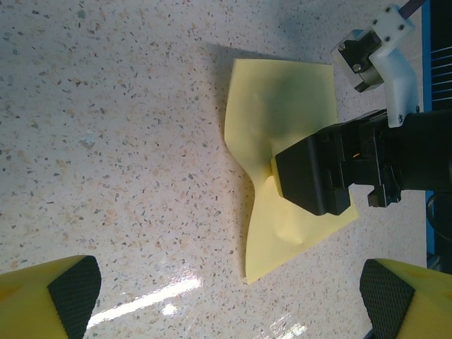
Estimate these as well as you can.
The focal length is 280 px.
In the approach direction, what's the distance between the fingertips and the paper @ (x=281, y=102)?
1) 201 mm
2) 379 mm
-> 1
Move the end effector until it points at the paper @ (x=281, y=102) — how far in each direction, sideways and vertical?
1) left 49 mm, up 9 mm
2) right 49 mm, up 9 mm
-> 2
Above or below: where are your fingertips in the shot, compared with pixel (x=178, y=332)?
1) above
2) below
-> 1
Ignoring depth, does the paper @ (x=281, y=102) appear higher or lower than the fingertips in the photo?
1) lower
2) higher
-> 2
